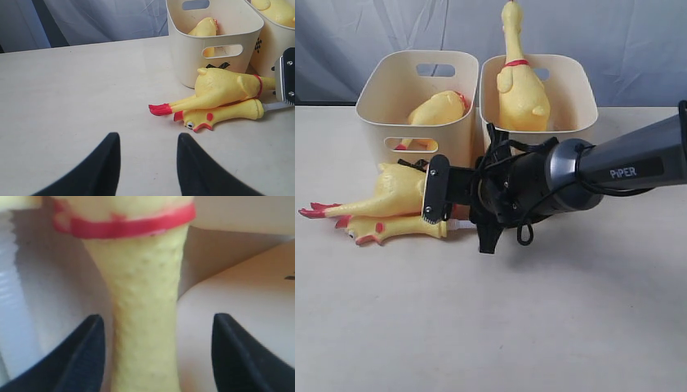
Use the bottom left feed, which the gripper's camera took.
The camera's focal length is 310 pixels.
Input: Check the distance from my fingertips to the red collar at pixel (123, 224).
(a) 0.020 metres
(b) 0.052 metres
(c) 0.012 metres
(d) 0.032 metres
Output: (b) 0.052 metres
